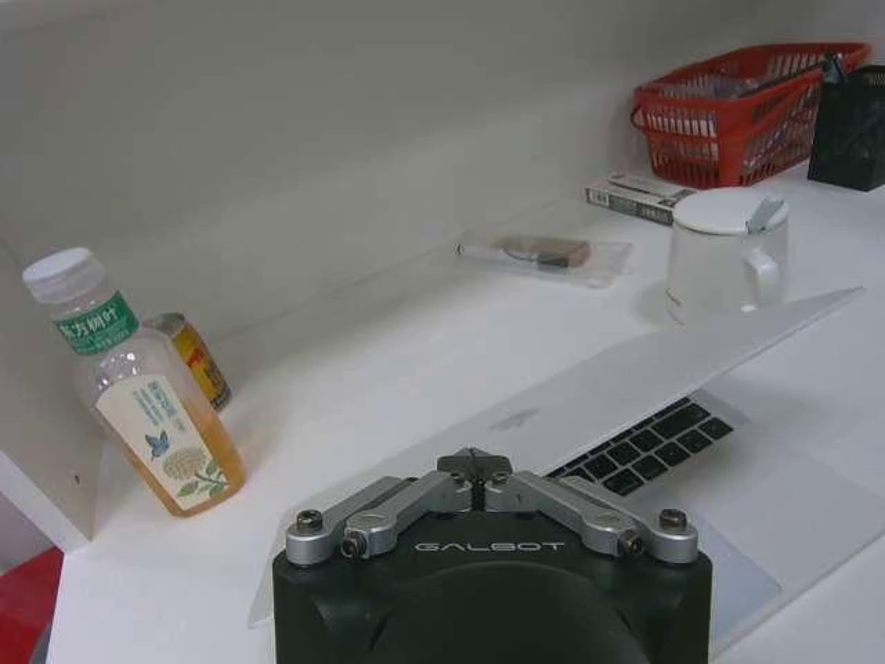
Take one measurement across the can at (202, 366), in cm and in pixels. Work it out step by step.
Physical size ~ 10.0 cm
Edge pixels: (160, 315), (230, 399)
Apparent size = sqrt((230 - 160)**2 + (399 - 315)**2) = 109 px
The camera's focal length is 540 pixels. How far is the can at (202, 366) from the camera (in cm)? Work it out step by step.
Depth = focal length * physical size / apparent size = 540 * 10.0 / 109 = 49.5 cm
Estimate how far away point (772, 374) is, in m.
0.40
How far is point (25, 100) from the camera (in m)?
0.46
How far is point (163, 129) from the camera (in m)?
0.52
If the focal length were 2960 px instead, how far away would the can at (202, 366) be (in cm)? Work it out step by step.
Depth = focal length * physical size / apparent size = 2960 * 10.0 / 109 = 271.6 cm
